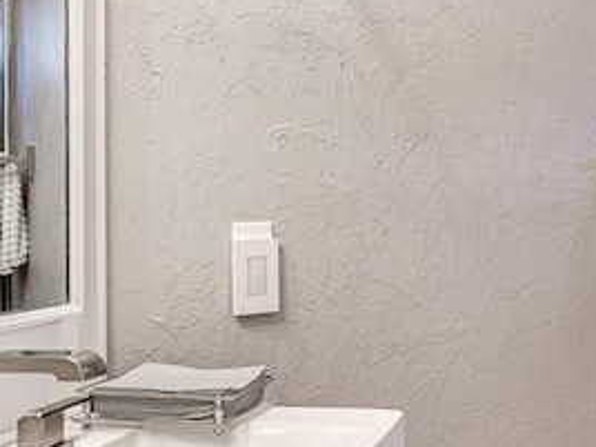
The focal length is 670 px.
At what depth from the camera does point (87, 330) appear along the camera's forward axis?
113cm

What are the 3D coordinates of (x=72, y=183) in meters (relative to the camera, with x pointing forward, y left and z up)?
(1.12, 0.32, 0.06)

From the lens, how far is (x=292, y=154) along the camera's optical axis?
123cm

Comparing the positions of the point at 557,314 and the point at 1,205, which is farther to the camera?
the point at 557,314

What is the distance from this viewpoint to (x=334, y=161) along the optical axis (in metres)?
1.26

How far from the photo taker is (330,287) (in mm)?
1266

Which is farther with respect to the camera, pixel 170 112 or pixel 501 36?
pixel 501 36

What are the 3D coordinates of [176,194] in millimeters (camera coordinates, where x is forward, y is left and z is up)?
(1170, 182, 49)

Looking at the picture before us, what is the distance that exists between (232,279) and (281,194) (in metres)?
0.17

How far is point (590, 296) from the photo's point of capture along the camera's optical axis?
149cm

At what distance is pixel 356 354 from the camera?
4.23 feet

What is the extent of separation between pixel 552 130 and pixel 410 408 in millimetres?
688

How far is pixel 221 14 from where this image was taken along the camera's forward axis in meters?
1.18

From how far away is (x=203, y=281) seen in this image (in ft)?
3.89

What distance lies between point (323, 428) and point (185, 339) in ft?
1.02

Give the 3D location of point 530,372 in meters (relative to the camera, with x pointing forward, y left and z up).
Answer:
(1.43, -0.52, -0.33)

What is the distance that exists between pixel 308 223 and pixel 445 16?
1.69 ft

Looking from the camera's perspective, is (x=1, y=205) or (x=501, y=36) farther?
(x=501, y=36)

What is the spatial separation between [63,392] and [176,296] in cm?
20

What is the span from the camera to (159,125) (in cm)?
116

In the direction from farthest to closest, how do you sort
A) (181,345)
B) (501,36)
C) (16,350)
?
1. (501,36)
2. (181,345)
3. (16,350)

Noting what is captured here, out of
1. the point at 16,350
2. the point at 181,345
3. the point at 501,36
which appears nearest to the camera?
the point at 16,350

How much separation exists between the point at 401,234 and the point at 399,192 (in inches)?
3.3
